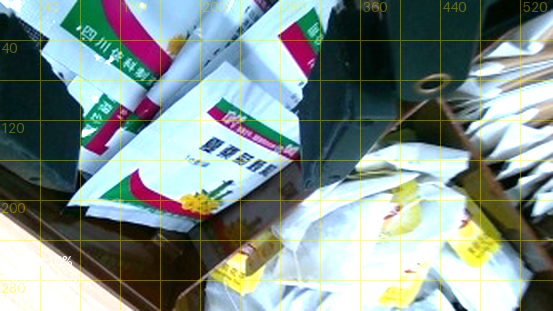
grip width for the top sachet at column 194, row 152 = 7.7 cm
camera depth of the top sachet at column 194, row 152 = 13.7 cm
